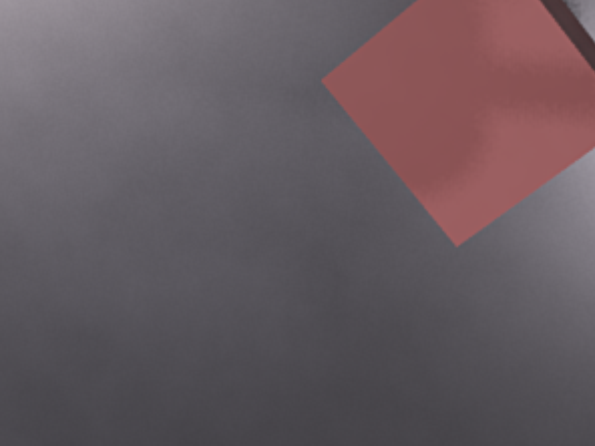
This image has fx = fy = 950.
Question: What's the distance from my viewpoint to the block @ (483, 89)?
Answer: ~18 cm

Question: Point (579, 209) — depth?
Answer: ~23 cm

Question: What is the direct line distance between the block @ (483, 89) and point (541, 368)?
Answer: ~9 cm

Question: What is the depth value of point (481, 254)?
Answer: ~24 cm

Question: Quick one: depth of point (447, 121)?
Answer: ~18 cm

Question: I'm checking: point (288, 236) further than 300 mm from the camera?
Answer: no

